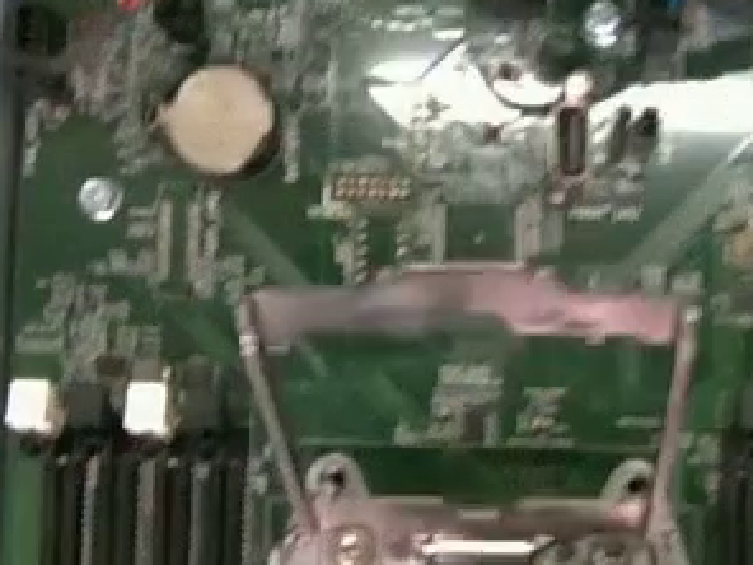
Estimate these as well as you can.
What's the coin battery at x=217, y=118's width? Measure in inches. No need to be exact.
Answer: 1 inch
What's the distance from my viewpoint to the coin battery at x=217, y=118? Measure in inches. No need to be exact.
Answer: 7 inches
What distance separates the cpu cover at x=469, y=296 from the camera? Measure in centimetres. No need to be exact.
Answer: 19 centimetres
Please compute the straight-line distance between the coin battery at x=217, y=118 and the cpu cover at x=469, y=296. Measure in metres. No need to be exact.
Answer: 0.06 metres
